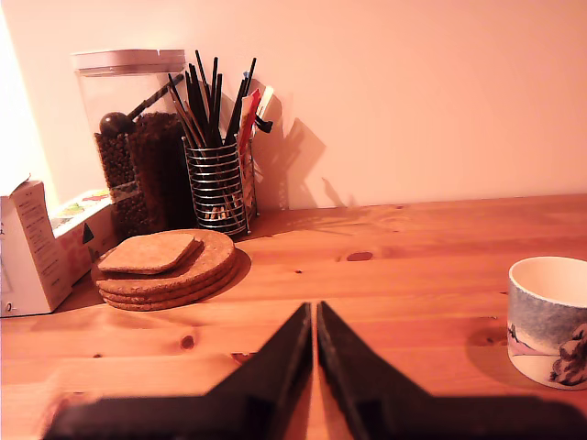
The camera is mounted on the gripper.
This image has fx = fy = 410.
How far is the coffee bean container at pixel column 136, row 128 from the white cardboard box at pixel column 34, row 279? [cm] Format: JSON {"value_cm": 23}
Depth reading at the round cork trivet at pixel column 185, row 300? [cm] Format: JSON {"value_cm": 49}
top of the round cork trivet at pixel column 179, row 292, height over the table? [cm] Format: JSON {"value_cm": 3}
